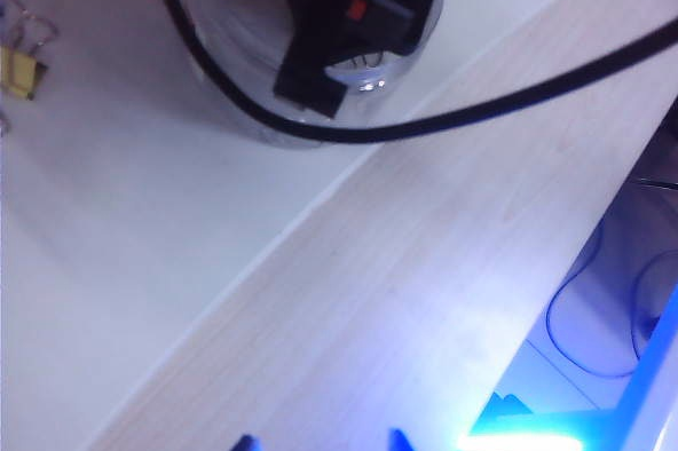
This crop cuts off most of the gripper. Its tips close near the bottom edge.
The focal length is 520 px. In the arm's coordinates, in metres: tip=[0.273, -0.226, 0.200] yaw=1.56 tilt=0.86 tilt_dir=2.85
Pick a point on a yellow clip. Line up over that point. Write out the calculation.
Yellow clip: at (21, 72)
Where the gripper would land: (243, 418)
Error right in the image ≈ -0.103 m
Error up in the image ≈ 0.128 m
Image right, in the arm's axes = (cos(yaw), sin(yaw)) = (cos(1.56), sin(1.56)) = (0.011, 1.000)
Image up, in the arm's axes = (-sin(yaw), cos(yaw)) = (-1.000, 0.011)
Move = error right × image right + error up × image up = -0.103 × (0.011, 1.000) + 0.128 × (-1.000, 0.011) = (-0.129, -0.102) m
Target = tip + move = (0.273, -0.226) + (-0.129, -0.102) = (0.144, -0.328) m
Length of the move = √((-0.129)² + (-0.102)²) = 0.164 m
Lined up already (within 0.02 m)? 0.164 ≥ 0.02, so no
